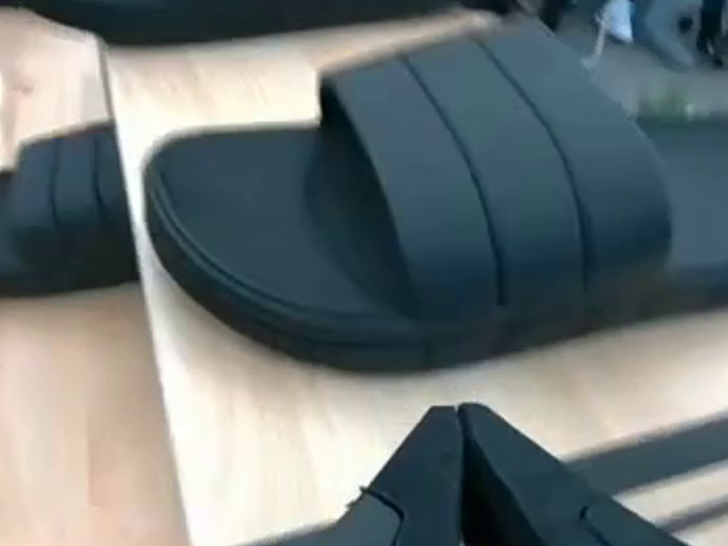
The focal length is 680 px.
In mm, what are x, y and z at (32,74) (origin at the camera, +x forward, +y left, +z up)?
(564, 267, 160)

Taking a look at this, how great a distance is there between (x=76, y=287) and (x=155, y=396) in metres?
0.088

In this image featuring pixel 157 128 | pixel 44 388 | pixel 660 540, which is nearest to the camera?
pixel 660 540

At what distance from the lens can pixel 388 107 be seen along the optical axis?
19.8cm

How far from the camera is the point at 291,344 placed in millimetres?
186

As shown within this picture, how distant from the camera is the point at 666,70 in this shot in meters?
2.589

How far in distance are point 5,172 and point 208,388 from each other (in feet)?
0.997

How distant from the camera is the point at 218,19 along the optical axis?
314 millimetres

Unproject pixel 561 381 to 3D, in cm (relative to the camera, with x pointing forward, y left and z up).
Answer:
(19.6, -5.9, -3.2)

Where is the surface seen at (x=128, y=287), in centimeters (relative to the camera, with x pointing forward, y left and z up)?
(40.5, 13.9, -0.9)

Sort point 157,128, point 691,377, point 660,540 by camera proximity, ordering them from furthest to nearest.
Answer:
1. point 157,128
2. point 691,377
3. point 660,540

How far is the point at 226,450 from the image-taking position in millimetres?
172

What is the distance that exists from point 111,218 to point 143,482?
0.138 meters

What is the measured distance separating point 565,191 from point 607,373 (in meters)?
0.058

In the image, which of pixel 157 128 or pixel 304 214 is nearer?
pixel 304 214

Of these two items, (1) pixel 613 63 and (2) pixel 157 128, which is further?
(1) pixel 613 63

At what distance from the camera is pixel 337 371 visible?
0.191 meters

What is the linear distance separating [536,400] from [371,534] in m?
0.139

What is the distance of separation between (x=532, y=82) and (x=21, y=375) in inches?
11.47

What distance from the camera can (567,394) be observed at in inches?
7.60

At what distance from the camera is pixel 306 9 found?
1.074 feet

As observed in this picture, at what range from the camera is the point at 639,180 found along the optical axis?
188 mm
